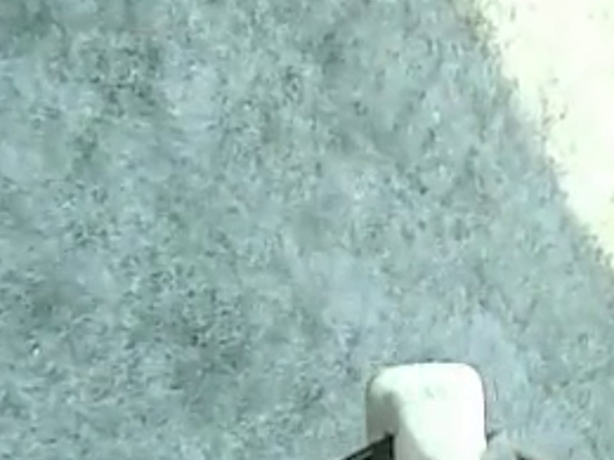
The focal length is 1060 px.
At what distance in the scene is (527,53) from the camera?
0.974ft

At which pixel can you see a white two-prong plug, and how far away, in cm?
(428, 432), 12.5 cm

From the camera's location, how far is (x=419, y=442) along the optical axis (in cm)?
12.4

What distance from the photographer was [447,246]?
291 millimetres

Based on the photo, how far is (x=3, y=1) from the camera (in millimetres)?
186

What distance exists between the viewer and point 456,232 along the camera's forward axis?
0.958ft

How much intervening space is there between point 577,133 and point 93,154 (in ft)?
0.574

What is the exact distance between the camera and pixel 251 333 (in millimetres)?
242

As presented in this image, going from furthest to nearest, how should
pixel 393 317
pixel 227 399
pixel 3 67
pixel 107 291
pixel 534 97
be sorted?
pixel 534 97 > pixel 393 317 > pixel 227 399 > pixel 107 291 > pixel 3 67

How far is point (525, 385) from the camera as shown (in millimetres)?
341

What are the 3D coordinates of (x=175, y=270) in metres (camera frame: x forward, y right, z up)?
(0.222, -0.026, -0.008)

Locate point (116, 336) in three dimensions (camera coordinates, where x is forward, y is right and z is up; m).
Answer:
(0.216, -0.037, -0.021)

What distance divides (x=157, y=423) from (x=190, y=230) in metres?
0.042

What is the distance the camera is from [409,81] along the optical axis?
0.862 ft

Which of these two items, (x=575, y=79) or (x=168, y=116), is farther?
(x=575, y=79)

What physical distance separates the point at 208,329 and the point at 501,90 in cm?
11.2

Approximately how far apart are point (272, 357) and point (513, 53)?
11.0 cm

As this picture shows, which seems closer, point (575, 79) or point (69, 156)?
point (69, 156)
